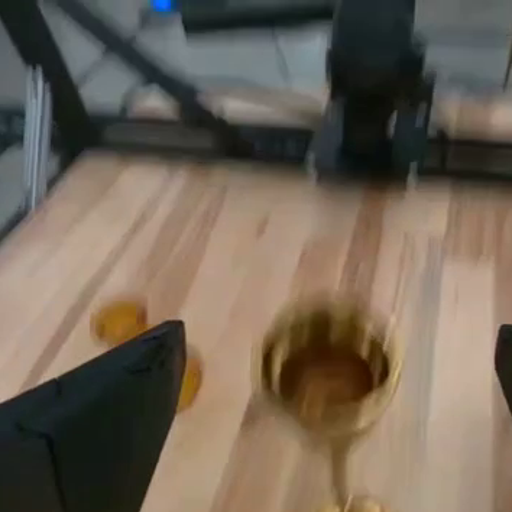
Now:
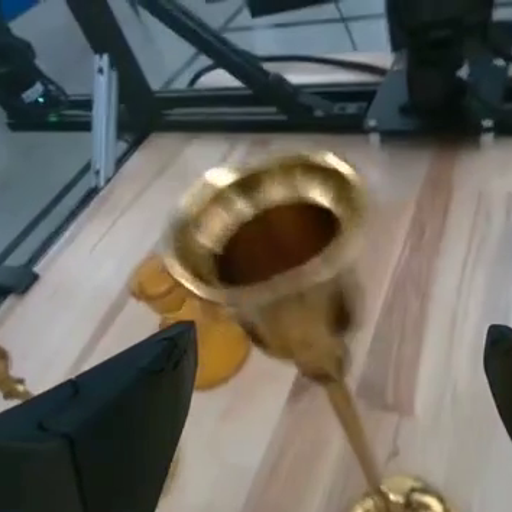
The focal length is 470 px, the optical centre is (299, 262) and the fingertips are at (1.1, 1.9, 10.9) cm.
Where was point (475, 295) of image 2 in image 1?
[403, 330]
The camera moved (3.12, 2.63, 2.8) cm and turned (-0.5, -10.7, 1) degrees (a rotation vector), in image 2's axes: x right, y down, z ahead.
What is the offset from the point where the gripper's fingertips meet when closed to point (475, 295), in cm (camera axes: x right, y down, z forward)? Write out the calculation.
In image 1: (403, 330)
Lens distortion: small
Corrected for the turn = (403, 330) rotated by (0.5, 10.7, -1) degrees = (501, 327)
Disparity in y = 327 − 295 = 32 px
Pixels from centre = 327 − 262 = 65 px
Depth = (focal length × move down − pixels from centre × move ahead) / disparity = (470 × 2.63 − 65 × 2.8) / 32 = (1236.1 − 182) / 32 = 1054.1 / 32 = 32.9 cm
Right of the camera = (x − centre x) × depth / focal length = (475 − 299) × 32.9 / 470 = 12.3 cm
Down from the camera = (y − centre y) × depth / focal length = (295 − 262) × 32.9 / 470 = 2.3 cm
Offset = (right, down, depth) − fingertips = (12.3, 2.3, 32.9) − (1.1, 1.9, 10.9) = (11.2, 0.4, 22.0) cm
If I closed now, would that point be between the fingertips? no
